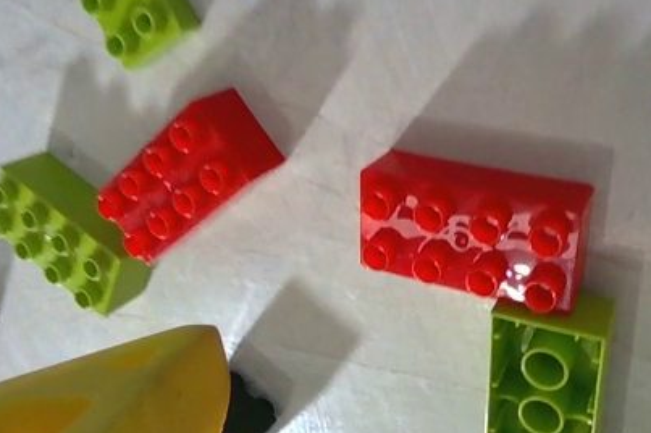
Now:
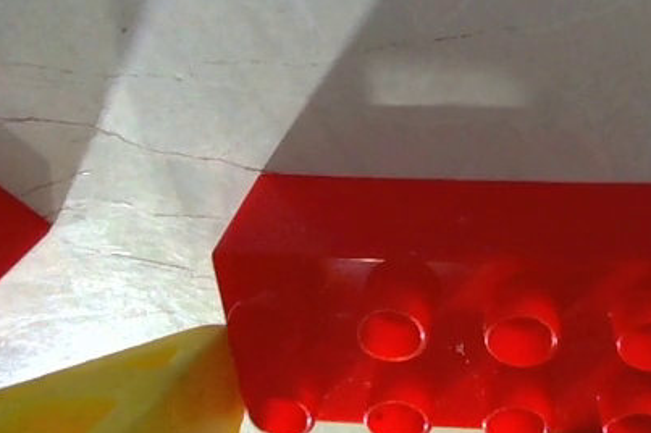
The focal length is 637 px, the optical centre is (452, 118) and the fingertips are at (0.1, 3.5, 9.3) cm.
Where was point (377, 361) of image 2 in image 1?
[421, 235]
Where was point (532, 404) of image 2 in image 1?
[489, 271]
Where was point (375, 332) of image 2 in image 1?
[423, 217]
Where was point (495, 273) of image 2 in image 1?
[479, 199]
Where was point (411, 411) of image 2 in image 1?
[434, 265]
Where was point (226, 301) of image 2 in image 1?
[362, 193]
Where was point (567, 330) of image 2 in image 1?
[509, 231]
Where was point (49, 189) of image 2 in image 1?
[289, 142]
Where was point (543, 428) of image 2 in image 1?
[494, 287]
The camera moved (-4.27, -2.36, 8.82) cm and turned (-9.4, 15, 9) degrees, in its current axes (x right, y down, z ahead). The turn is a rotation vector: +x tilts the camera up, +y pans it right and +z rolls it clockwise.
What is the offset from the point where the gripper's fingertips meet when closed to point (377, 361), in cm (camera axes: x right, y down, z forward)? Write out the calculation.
In image 1: (421, 235)
Lens distortion: small
Without the rotation = (421, 235) rotated by (9.4, -15, -9) degrees = (261, 149)
Parallax in y = 149 - 361 = -212 px
Pixels from centre = 149 - 118 = 31 px
Depth = (focal length × move down - pixels from centre × move ahead) / parallax = (637 × (-2.36) - 31 × 8.82) / (-212) = (-1503.32 - 273.42) / (-212) = -1776.74 / (-212) = 8.4 cm
Right of the camera = (x - centre x) × depth / focal length = (377 - 452) × 8.4 / 637 = -1.0 cm
Down from the camera = (y - centre y) × depth / focal length = (361 - 118) × 8.4 / 637 = 3.2 cm
From the fingertips = (right, down, depth) - fingertips = (-1.0, 3.2, 8.4) - (0.1, 3.5, 9.3) = (-1.1, -0.3, -0.9) cm
Between the fingers? yes
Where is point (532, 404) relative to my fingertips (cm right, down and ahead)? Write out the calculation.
In image 1: (489, 271)
Lens distortion: small
Without the rotation = (489, 271) rotated by (9.4, -15, -9) degrees = (337, 171)
Parallax in y = 171 - 404 = -233 px
Pixels from centre = 171 - 118 = 53 px
Depth = (focal length × move down - pixels from centre × move ahead) / parallax = (637 × (-2.36) - 53 × 8.82) / (-233) = (-1503.32 - 467.46) / (-233) = -1970.78 / (-233) = 8.5 cm
Right of the camera = (x - centre x) × depth / focal length = (532 - 452) × 8.5 / 637 = 1.1 cm
Down from the camera = (y - centre y) × depth / focal length = (404 - 118) × 8.5 / 637 = 3.8 cm
From the fingertips = (right, down, depth) - fingertips = (1.1, 3.8, 8.5) - (0.1, 3.5, 9.3) = (1.0, 0.3, -0.8) cm
Between the fingers? yes
